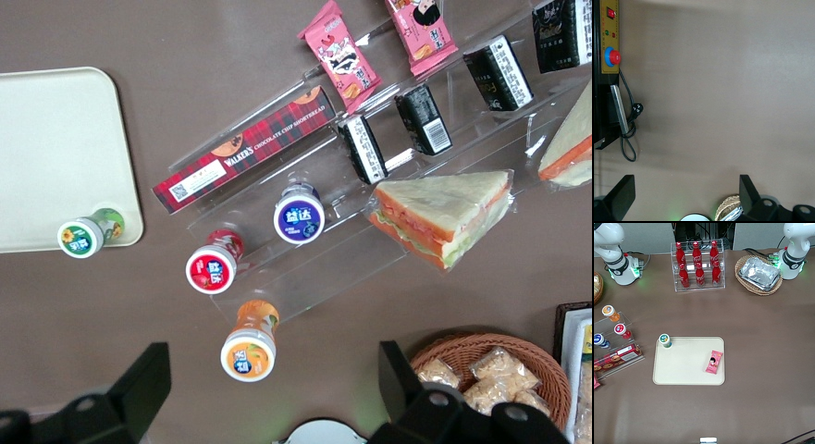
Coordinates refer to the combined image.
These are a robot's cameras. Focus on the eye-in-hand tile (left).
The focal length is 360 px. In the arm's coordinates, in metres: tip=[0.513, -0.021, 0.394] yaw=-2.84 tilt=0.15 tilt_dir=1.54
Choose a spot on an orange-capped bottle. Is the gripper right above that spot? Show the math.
Orange-capped bottle: at (251, 347)
Where the gripper would land: (302, 213)
Offset right in the image ≈ -0.052 m
Offset up in the image ≈ -0.123 m
Image right, in the arm's axes = (cos(yaw), sin(yaw)) = (cos(-2.84), sin(-2.84)) = (-0.955, -0.297)
Image up, in the arm's axes = (-sin(yaw), cos(yaw)) = (0.297, -0.955)
Move = offset right * image right + offset up * image up = -0.052 * (-0.955, -0.297) + (-0.123) * (0.297, -0.955) = (0.013, 0.133) m
Target = tip + move = (0.513, -0.021) + (0.013, 0.133) = (0.526, 0.112) m
Distance to move = sqrt(0.013^2 + 0.133^2) = 0.134 m
Lined up (within 0.02 m)? 0.134 >= 0.02, so no
